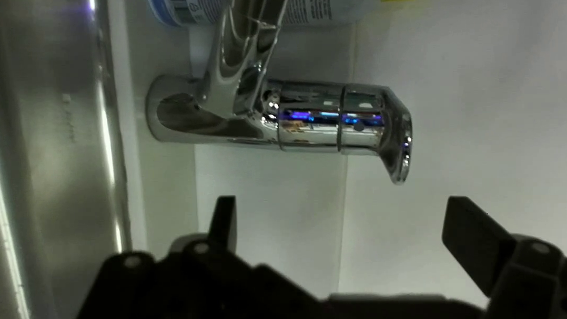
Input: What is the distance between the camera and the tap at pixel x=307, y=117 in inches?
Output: 11.3 inches
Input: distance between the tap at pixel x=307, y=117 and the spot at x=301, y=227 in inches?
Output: 6.5 inches
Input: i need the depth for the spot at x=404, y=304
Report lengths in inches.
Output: 3.7 inches
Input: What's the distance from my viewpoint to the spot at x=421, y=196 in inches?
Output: 15.1 inches
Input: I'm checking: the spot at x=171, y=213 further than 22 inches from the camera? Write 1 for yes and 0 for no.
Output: 0
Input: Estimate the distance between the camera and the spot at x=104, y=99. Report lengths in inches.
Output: 11.3 inches
